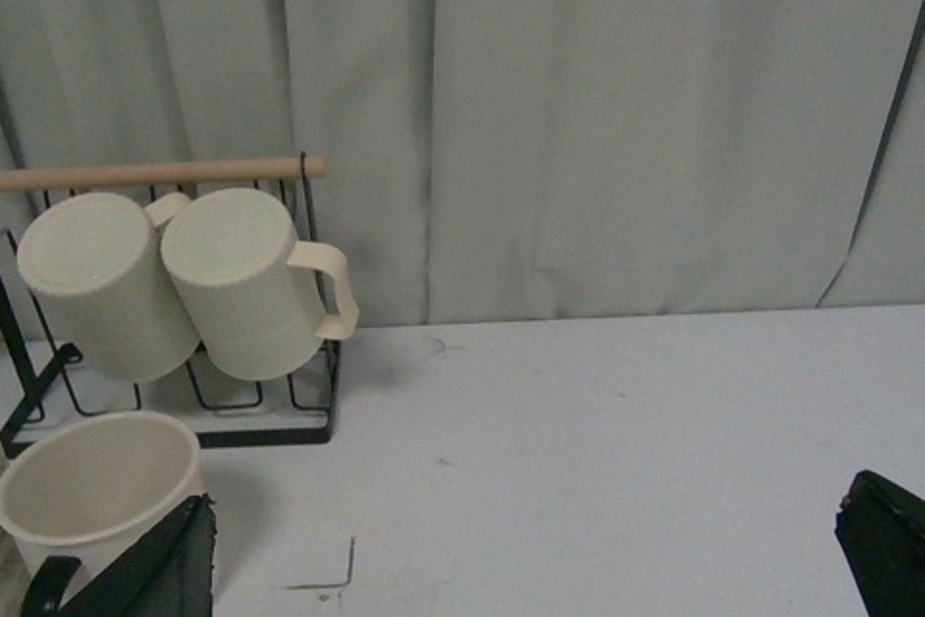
Operator: How wide do my fingers need to spread to hold the cup at (237, 265), in millimeters? Format: JSON
Robot: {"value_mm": 86}
Operator: please estimate depth for the cup at (237, 265)
Measure in millimeters. Format: JSON
Robot: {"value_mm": 416}
